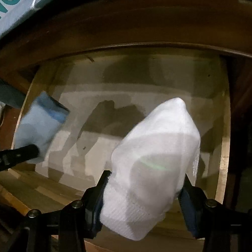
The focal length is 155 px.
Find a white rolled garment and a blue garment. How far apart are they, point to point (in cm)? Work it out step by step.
White rolled garment: at (154, 164), depth ~ 8.9 cm
Blue garment: at (40, 124), depth ~ 17.0 cm
Difference in the image plane ~ 14.5 cm
Depth difference = 17.0 - 8.9 = 8.1 cm
Total distance = sqrt(difference in the image plane**2 + depth difference**2) = sqrt(14.5**2 + 8.1**2) = 16.6 cm
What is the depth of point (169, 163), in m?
0.091
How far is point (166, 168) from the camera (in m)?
0.090
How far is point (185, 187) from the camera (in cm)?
9.6
